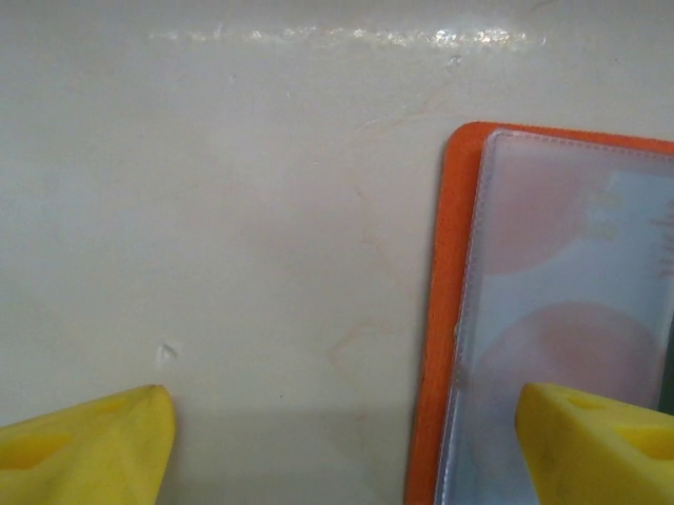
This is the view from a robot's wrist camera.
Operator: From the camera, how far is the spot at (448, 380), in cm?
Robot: Somewhere near 10.2 cm.
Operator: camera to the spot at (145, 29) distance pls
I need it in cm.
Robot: Close to 9.9 cm.
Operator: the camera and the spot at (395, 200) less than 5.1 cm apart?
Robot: no
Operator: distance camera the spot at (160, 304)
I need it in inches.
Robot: Its depth is about 3.9 in.
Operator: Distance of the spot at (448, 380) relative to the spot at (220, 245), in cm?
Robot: Somewhere around 6.5 cm.
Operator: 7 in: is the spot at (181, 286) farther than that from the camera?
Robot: no
